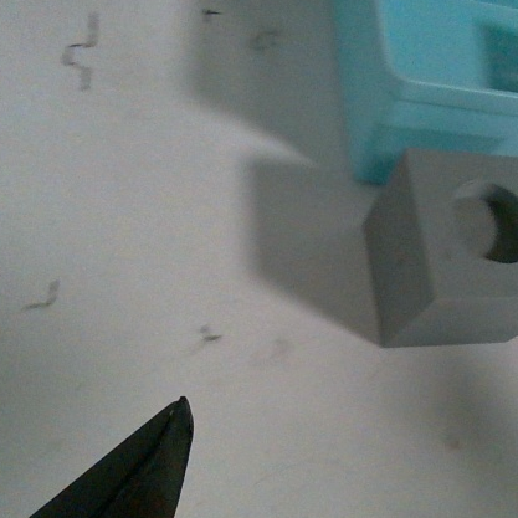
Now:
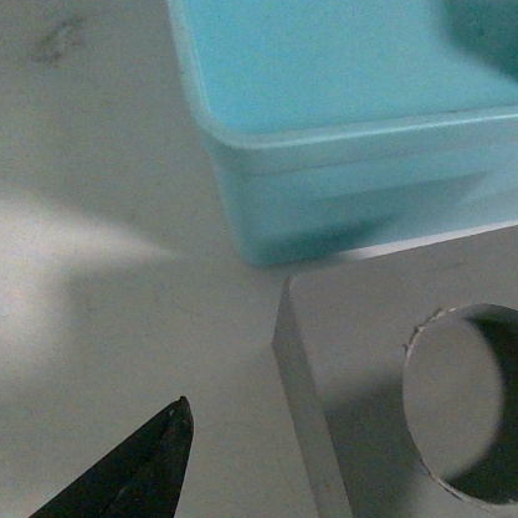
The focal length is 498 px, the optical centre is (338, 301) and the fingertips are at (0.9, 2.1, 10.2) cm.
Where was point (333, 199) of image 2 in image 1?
[425, 131]
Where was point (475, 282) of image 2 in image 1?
[491, 175]
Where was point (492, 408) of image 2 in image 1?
[492, 239]
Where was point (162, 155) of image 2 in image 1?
[314, 110]
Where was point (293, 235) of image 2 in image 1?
[394, 156]
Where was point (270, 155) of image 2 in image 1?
[411, 88]
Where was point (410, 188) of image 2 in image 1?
[463, 137]
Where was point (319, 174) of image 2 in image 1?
[425, 109]
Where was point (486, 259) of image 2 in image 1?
[497, 166]
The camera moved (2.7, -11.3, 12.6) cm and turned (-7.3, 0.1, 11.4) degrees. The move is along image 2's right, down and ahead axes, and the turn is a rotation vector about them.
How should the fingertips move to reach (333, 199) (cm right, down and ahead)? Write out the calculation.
Same point in image 1: (425, 131)
Lens distortion: small
Corrected for the turn = (425, 131) rotated by (7.3, -0.1, -11.4) degrees = (385, 42)
Disparity in y = 42 - 199 = -157 px
Pixels from centre = 42 - 301 = -259 px
Depth = (focal length · move down - pixels from centre · move ahead) / disparity = (498 · (-11.3) - (-259) · 12.6) / (-157) = (-5627.4 - (-3263.4)) / (-157) = -2364 / (-157) = 15.1 cm
Right of the camera = (x - centre x) · depth / focal length = (333 - 338) · 15.1 / 498 = -0.2 cm
Down from the camera = (y - centre y) · depth / focal length = (199 - 301) · 15.1 / 498 = -3.1 cm
From the fingertips = (right, down, depth) - fingertips = (-0.2, -3.1, 15.1) - (0.9, 2.1, 10.2) = (-1.1, -5.2, 4.9) cm
Is that point where the fingertips would close? no
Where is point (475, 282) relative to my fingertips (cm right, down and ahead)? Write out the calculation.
Same point in image 1: (491, 175)
Lens distortion: small
Corrected for the turn = (491, 175) rotated by (7.3, -0.1, -11.4) degrees = (461, 76)
Disparity in y = 76 - 282 = -206 px
Pixels from centre = 76 - 301 = -225 px
Depth = (focal length · move down - pixels from centre · move ahead) / disparity = (498 · (-11.3) - (-225) · 12.6) / (-206) = (-5627.4 - (-2835)) / (-206) = -2792.4 / (-206) = 13.6 cm
Right of the camera = (x - centre x) · depth / focal length = (475 - 338) · 13.6 / 498 = 3.7 cm
Down from the camera = (y - centre y) · depth / focal length = (282 - 301) · 13.6 / 498 = -0.5 cm
From the fingertips = (right, down, depth) - fingertips = (3.7, -0.5, 13.6) - (0.9, 2.1, 10.2) = (2.8, -2.6, 3.4) cm
Is that point where the fingertips would close? no
